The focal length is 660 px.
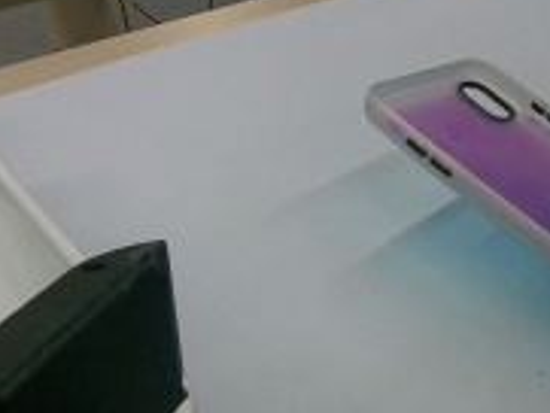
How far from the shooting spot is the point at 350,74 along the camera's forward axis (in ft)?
1.388

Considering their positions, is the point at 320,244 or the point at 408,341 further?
the point at 320,244

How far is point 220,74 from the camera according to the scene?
0.437 m

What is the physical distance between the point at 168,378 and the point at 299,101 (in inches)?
12.51

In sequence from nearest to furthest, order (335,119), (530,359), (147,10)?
(530,359)
(335,119)
(147,10)

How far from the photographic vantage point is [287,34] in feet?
1.588

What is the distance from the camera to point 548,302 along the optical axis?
240 mm

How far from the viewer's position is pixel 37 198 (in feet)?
1.098

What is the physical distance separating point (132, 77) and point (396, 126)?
248mm

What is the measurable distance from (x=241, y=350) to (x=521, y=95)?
159mm

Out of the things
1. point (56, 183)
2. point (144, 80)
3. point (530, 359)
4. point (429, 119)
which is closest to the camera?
point (530, 359)

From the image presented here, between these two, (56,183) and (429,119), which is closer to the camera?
(429,119)

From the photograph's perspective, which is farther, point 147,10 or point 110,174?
point 147,10

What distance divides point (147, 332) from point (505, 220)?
0.504ft

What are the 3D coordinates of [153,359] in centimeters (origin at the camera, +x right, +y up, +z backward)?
(-1.5, -2.0, -9.0)

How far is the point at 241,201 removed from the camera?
12.46 inches

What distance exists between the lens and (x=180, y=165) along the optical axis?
1.145ft

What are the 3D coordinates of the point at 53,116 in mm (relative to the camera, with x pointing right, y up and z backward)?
(-121, 50, -406)

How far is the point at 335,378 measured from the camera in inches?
8.76

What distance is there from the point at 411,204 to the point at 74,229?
14.9 cm

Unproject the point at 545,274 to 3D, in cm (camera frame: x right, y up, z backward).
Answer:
(11.0, -2.8, -25.3)

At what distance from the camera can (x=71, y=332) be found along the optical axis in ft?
0.242

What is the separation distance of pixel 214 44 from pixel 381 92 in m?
0.253
